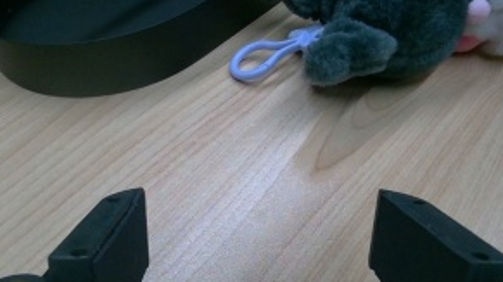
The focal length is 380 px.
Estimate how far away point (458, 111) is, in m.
0.172
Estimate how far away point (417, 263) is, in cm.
8.1
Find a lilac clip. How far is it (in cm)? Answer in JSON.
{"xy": [301, 35], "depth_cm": 18.6}
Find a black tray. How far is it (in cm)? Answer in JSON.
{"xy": [80, 42], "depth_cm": 17.2}
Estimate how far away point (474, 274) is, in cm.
6.5
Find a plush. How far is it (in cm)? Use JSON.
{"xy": [393, 25], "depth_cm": 15.5}
